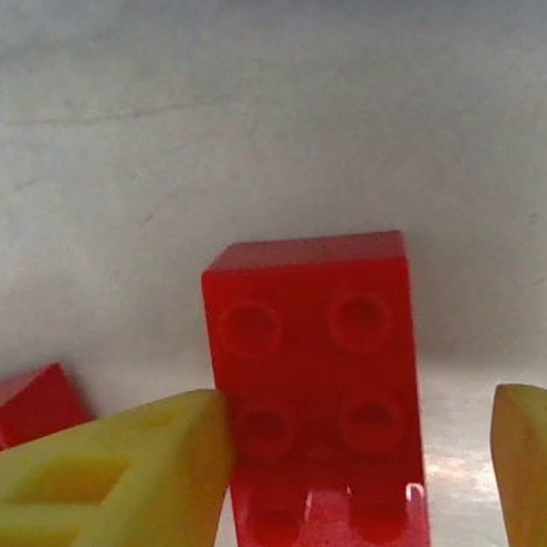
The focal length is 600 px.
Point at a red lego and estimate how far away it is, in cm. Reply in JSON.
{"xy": [309, 315], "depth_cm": 8.8}
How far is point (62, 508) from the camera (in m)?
0.058
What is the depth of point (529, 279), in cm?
10.7
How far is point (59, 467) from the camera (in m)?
0.069
